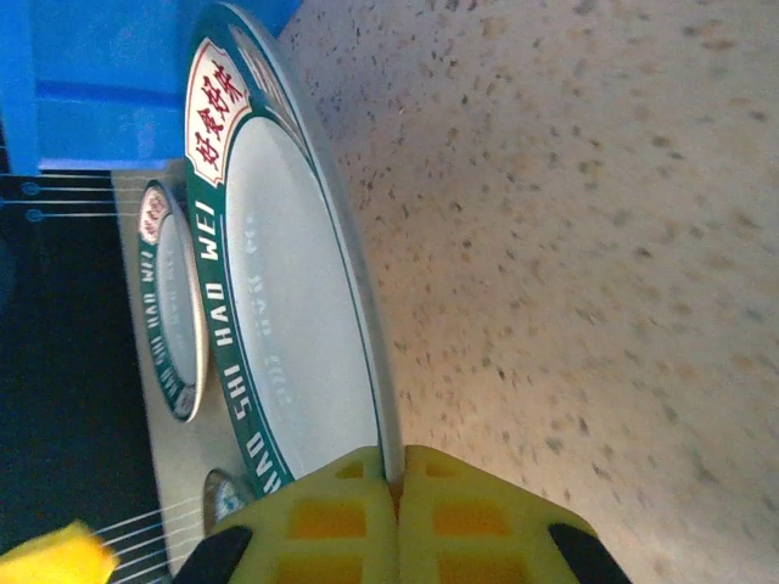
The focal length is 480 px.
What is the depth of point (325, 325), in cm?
16.3
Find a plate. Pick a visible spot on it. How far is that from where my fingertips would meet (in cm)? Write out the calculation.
Where the fingertips would meet: at (398, 473), depth ≈ 9.3 cm
Plate: at (174, 319), depth ≈ 38.4 cm
Forward = object depth − fingertip depth = 38.4 − 9.3 = 29.1 cm
Right of the fingertips ≈ -17.7 cm
Down from the fingertips ≈ -1.6 cm
Distance = √(forward² + right² + down²) = √(29.1² + (-17.7)² + (-1.6)²) = 34.1 cm
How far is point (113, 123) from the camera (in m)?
0.241
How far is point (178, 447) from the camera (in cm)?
46.6
